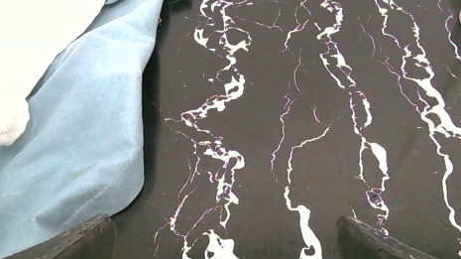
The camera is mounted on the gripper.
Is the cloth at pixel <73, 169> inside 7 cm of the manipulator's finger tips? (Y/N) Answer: N
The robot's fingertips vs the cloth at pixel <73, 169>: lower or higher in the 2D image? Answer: lower
